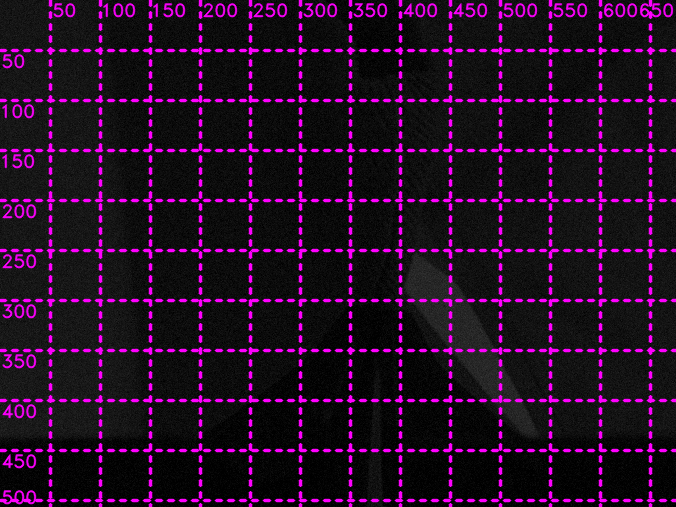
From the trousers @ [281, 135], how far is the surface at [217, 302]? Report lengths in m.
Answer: 0.075
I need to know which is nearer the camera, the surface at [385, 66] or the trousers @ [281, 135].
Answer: surface at [385, 66]
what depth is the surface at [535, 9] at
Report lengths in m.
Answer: 0.342
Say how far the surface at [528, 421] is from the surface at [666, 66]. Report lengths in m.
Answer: 0.215
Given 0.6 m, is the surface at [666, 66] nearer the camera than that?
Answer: yes
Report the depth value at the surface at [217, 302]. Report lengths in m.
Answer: 0.221
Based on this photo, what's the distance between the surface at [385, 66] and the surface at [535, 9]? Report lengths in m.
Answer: 0.238
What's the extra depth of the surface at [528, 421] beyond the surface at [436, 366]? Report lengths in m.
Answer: 0.269
